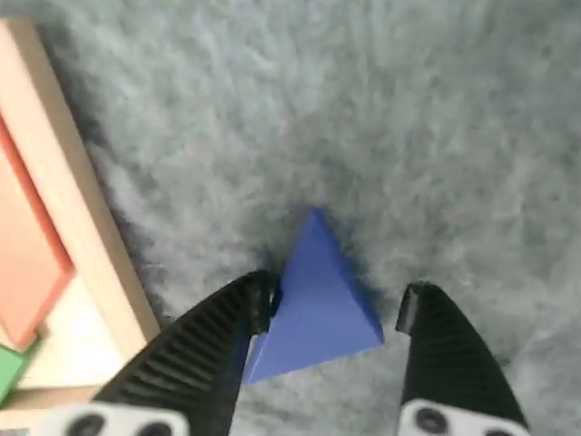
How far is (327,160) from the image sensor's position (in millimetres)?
97

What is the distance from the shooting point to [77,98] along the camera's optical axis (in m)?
0.093

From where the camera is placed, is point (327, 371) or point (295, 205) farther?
point (327, 371)

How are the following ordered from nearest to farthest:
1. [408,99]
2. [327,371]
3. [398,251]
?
1. [408,99]
2. [398,251]
3. [327,371]

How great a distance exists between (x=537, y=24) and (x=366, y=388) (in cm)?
11.4

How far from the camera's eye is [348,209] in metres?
0.104

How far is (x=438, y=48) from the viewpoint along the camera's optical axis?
84mm

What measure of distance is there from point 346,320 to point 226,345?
37 mm

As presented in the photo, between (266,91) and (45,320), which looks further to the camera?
(45,320)

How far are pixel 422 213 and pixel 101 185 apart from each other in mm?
80

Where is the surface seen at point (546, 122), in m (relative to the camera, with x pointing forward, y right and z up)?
(0.091, 0.057, 0.020)

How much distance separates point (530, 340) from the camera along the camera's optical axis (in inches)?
4.82

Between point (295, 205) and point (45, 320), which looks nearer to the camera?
point (295, 205)

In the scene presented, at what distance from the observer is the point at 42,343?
0.425 feet

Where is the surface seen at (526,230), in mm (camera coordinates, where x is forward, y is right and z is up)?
(104, 61, -4)

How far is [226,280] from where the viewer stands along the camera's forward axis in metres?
0.117

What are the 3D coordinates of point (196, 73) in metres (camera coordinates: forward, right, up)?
(0.088, -0.019, 0.030)

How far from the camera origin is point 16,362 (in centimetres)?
12.3

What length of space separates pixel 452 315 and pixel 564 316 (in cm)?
4.1

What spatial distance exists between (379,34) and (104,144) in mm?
66

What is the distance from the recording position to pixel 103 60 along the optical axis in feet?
0.288

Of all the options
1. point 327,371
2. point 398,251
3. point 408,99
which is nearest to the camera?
point 408,99

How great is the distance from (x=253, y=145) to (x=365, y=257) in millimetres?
43
